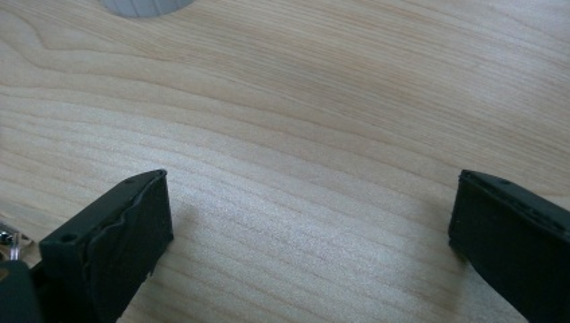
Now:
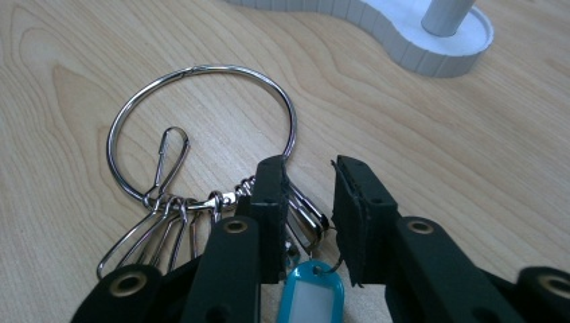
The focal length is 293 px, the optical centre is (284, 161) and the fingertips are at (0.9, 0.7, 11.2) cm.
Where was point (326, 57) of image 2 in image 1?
[28, 36]
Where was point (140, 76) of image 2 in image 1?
out of view
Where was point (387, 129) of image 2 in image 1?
[109, 91]
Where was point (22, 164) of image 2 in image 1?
out of view
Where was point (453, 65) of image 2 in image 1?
out of view
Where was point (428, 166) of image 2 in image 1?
[158, 112]
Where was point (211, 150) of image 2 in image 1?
out of view
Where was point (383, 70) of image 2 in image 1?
[102, 28]
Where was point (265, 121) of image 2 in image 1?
out of view
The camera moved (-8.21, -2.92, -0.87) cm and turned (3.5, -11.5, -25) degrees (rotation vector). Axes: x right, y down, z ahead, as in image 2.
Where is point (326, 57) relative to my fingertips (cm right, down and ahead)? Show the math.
Match in image 1: (28, 36)
Lens distortion: small
With the camera's turn undone = (28, 36) rotated by (-3.5, 11.5, 25) degrees = (180, -1)
Parallax in x = 180 - 326 = -146 px
Pixels from centre = 180 - 284 = -104 px
Depth = (focal length · move right - pixels from centre · move ahead) / parallax = (293 · (-8.21) - (-104) · (-0.87)) / (-146) = (-2405.53 - 90.48) / (-146) = -2496.01 / (-146) = 17.1 cm
Right of the camera = (x - centre x) · depth / focal length = (326 - 284) · 17.1 / 293 = 2.5 cm
Down from the camera = (y - centre y) · depth / focal length = (57 - 161) · 17.1 / 293 = -6.1 cm
From the fingertips = (right, down, depth) - fingertips = (2.5, -6.1, 17.1) - (0.9, 0.7, 11.2) = (1.6, -6.8, 5.9) cm
If I closed now, would that point be between the fingertips? no
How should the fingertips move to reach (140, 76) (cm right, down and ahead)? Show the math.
Match in image 1: out of view, so can't triangulate
Depth ≈ 15.8 cm
Right of the camera = (x - centre x) · depth / focal length = (140 - 284) · 15.8 / 293 = -7.8 cm
Down from the camera = (y - centre y) · depth / focal length = (76 - 161) · 15.8 / 293 = -4.6 cm
From the fingertips = (right, down, depth) - fingertips = (-7.8, -4.6, 15.8) - (0.9, 0.7, 11.2) = (-8.7, -5.3, 4.6) cm
If I closed now, would that point be between the fingertips? no
